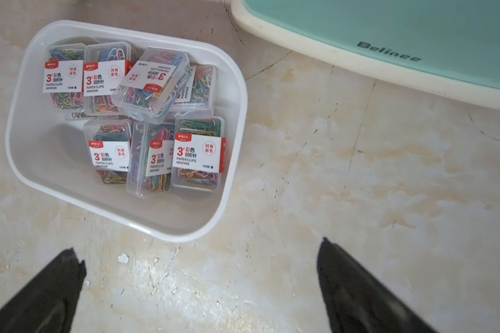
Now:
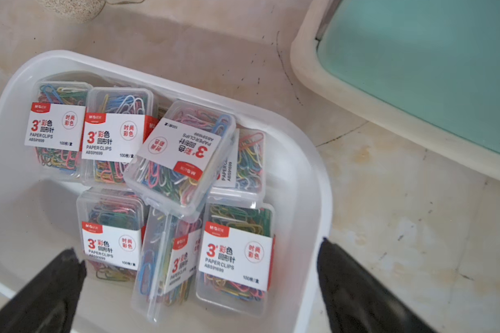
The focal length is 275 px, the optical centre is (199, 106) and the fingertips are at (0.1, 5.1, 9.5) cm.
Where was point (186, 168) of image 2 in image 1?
[151, 87]
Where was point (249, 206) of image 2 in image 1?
[204, 118]
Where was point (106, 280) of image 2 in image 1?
[111, 184]
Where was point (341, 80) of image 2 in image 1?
[260, 18]
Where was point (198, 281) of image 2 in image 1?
[173, 174]
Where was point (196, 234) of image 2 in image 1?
[170, 143]
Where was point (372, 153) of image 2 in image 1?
[295, 74]
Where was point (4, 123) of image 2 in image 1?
[26, 79]
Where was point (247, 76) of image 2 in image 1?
[203, 29]
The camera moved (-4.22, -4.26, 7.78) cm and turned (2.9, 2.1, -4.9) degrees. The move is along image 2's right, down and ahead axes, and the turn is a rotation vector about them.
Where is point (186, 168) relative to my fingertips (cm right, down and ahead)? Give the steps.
Same point in image 1: (151, 87)
Lens distortion: small, but non-square pixels can throw off triangulation
Depth by eye: about 16.7 cm
Right of the camera: about -0.8 cm
Down from the camera: about 3.5 cm
From the fingertips = (right, down, depth) - fingertips = (-0.8, 3.5, 16.7) - (0.1, 5.1, 9.5) = (-0.9, -1.6, 7.2) cm
If I closed now, would that point be between the fingertips? no
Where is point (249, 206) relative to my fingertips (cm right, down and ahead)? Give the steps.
Same point in image 1: (204, 118)
Lens distortion: small
Corrected for the turn = (204, 118) rotated by (-2.9, -2.1, 4.9) degrees = (192, 132)
Parallax in y = 132 - 206 = -74 px
Pixels from centre = 132 - 106 = 26 px
Depth = (focal length * move down - pixels from centre * move ahead) / parallax = (275 * (-4.26) - 26 * 7.78) / (-74) = (-1171.5 - 202.28) / (-74) = -1373.78 / (-74) = 18.6 cm
Right of the camera: about 3.4 cm
Down from the camera: about 6.3 cm
From the fingertips = (right, down, depth) - fingertips = (3.4, 6.3, 18.6) - (0.1, 5.1, 9.5) = (3.3, 1.2, 9.1) cm
If I closed now, would that point be between the fingertips? no
